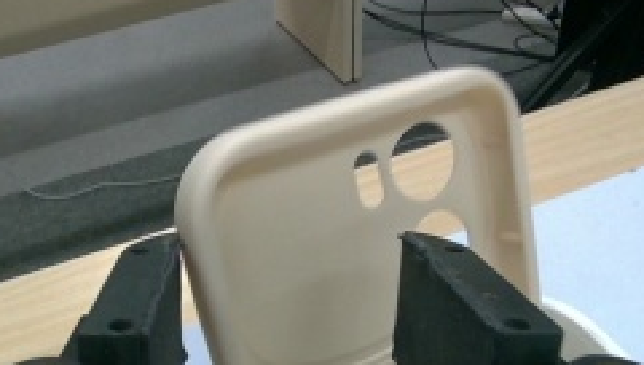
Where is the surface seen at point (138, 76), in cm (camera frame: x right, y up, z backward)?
(-62.1, 35.7, -193.6)

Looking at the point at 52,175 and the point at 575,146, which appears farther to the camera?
the point at 52,175

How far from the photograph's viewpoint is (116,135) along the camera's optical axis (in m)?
1.656

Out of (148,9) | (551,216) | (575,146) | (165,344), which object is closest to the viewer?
(165,344)

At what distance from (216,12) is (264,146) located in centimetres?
232.1

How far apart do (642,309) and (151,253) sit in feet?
0.827

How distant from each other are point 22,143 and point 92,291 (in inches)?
60.71

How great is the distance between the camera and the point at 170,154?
1562 millimetres

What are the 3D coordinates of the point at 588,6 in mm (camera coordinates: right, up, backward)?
(565, 373, -1379)

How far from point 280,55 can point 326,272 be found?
1913 mm

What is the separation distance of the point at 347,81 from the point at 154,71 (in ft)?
2.171

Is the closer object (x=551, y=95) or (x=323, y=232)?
(x=323, y=232)

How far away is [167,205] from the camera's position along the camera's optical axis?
4.568 ft

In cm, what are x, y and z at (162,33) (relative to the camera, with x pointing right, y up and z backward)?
(-60.4, 55.8, -218.7)

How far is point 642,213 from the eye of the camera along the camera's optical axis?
0.326m

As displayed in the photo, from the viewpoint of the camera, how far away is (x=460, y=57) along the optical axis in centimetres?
181.0

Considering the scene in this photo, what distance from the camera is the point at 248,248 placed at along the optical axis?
11.5 centimetres

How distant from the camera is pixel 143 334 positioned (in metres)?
0.069

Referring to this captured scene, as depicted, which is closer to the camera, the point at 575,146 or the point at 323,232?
the point at 323,232

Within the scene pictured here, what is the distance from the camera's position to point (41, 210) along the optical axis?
139.6 cm

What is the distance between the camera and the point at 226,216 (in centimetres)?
11.1

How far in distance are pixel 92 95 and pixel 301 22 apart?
722 mm

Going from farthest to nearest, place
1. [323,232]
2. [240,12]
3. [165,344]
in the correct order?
[240,12] → [323,232] → [165,344]
